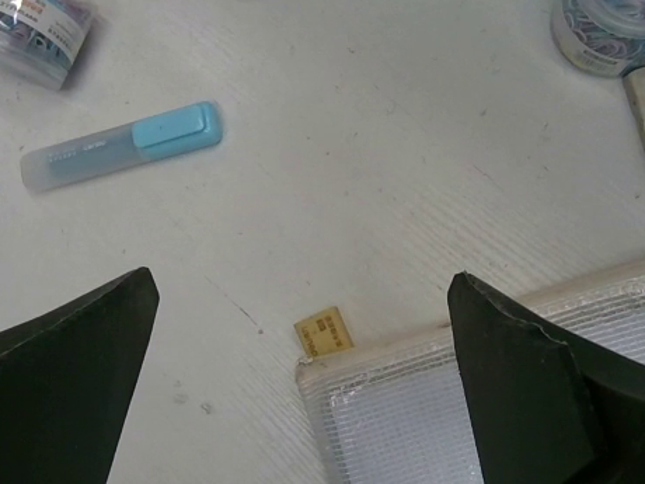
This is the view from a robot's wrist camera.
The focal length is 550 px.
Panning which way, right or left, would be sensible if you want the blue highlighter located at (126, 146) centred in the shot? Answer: Left.
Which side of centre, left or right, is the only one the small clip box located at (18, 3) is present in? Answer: Left.
